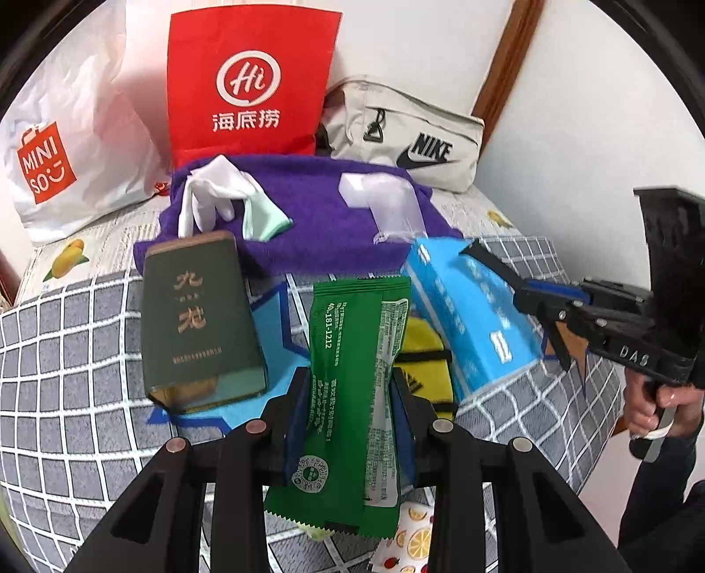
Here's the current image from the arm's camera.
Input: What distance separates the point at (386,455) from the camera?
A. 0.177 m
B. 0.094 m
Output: B
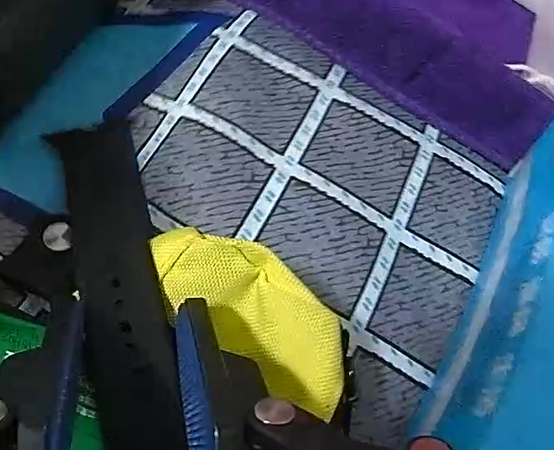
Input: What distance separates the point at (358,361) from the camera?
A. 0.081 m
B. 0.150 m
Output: B
